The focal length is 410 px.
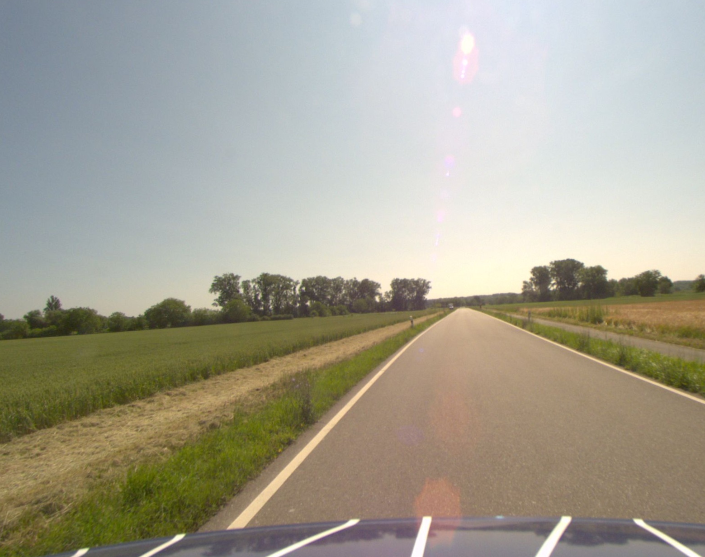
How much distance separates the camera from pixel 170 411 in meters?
11.3

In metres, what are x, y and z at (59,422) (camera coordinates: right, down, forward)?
(-6.67, 3.43, 10.86)

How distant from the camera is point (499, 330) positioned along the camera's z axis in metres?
22.7

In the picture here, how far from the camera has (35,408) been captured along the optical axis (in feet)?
36.0

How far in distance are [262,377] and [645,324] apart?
56.1 feet

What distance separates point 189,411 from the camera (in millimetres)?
10529

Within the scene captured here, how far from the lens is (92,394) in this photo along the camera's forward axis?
12107 millimetres

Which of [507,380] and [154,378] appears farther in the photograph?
[154,378]

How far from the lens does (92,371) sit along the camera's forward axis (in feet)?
63.0

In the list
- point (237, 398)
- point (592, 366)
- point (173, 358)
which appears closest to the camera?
point (592, 366)

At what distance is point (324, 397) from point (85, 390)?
8374 mm

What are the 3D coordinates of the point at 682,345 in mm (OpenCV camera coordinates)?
(11523, 2284, 12375)

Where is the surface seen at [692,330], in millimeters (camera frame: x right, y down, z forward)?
(12920, 1896, 13433)

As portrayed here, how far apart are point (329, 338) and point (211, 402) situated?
59.0 ft

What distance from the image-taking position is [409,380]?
29.7ft

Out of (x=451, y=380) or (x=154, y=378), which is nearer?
(x=451, y=380)

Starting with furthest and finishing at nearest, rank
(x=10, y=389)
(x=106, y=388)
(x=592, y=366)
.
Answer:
(x=10, y=389) → (x=106, y=388) → (x=592, y=366)

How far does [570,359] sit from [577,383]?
11.0 feet

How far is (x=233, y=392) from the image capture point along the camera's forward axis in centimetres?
1254

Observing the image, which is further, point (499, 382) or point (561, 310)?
point (561, 310)

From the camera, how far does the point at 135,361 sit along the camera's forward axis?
22533mm

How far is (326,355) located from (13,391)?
11.0 meters

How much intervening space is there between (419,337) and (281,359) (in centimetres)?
696
